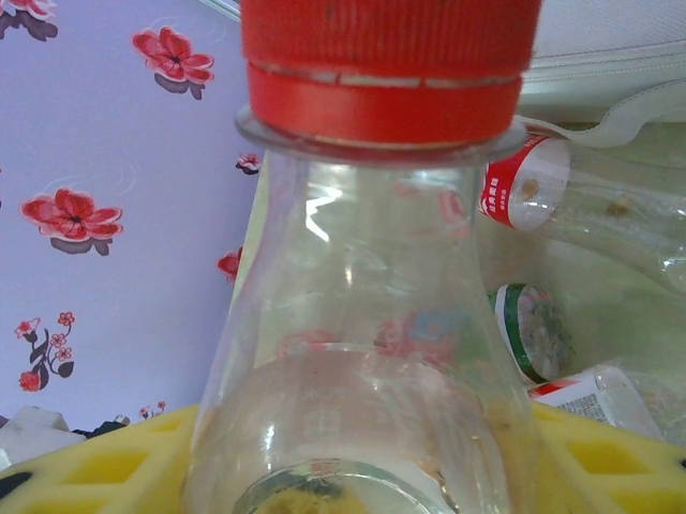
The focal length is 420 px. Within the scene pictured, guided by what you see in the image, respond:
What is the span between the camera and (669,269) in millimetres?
236

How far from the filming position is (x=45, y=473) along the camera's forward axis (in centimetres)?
6.3

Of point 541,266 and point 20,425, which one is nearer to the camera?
point 20,425

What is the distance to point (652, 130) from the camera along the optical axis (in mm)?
253

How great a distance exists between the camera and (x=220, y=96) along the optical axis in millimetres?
668

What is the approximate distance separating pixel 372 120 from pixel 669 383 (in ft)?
0.848

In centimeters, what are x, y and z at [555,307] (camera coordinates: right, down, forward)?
(13.8, 3.3, 27.3)

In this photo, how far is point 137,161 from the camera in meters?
0.609

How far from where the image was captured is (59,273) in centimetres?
56.9

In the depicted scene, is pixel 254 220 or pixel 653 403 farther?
pixel 254 220

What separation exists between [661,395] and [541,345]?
67 millimetres

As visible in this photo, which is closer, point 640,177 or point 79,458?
point 79,458

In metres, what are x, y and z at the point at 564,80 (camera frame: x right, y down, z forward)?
(0.118, -0.095, 0.223)

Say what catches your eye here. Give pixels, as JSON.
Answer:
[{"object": "clear red-capped bottle", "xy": [354, 322]}]

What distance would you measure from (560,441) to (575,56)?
0.207 meters

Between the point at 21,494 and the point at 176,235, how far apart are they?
0.641 m

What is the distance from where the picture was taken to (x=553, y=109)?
0.838 feet

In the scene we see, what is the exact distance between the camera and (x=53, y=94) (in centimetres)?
53.7
